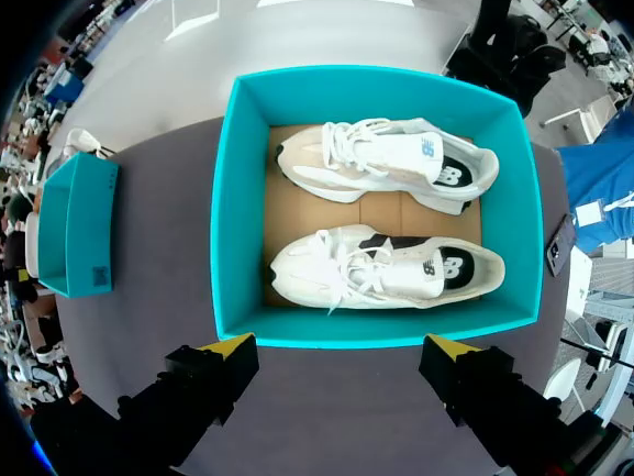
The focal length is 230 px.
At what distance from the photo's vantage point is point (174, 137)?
0.38m

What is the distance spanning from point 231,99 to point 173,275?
1.022ft

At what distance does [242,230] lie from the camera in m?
0.27

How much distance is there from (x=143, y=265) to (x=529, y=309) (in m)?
0.65

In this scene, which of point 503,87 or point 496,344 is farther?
point 503,87

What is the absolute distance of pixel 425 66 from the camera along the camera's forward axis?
2.249ft

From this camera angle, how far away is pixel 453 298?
0.738ft

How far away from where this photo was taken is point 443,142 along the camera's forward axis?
0.25 meters

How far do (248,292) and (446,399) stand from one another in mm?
254

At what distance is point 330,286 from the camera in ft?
0.82

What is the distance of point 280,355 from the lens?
33.6 centimetres

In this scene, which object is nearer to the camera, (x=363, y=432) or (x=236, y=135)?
(x=236, y=135)

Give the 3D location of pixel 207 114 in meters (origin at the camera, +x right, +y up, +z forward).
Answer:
(-0.320, 0.353, 0.541)

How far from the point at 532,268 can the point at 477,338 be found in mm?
182

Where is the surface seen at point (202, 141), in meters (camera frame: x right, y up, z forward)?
(-0.218, 0.183, 0.371)

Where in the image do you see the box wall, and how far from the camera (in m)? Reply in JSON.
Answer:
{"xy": [238, 227], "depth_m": 0.259}

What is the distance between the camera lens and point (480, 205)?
1.036ft

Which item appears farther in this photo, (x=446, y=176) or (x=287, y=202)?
(x=287, y=202)
